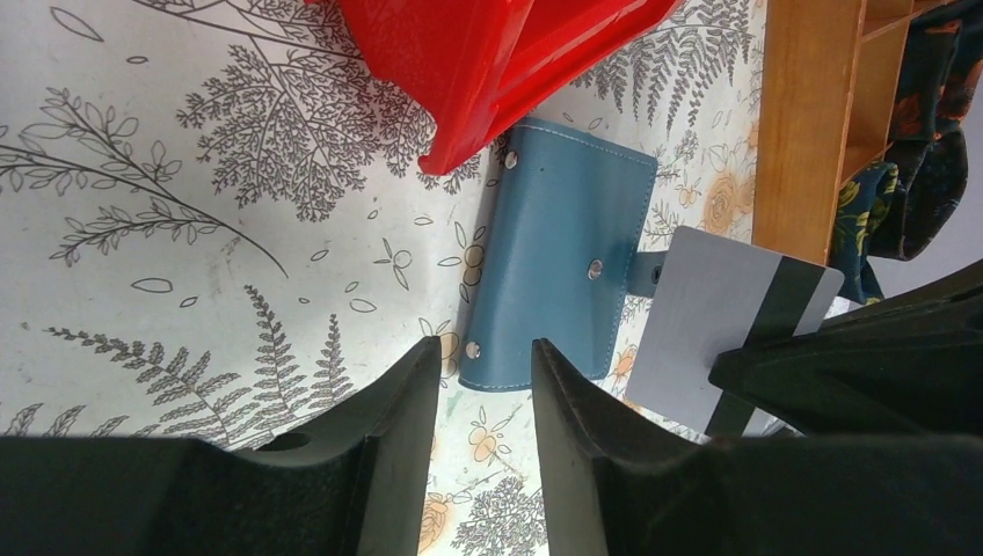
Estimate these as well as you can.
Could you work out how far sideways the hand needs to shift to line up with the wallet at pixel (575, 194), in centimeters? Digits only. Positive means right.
+3.4
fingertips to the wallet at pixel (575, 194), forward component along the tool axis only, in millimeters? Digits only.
69
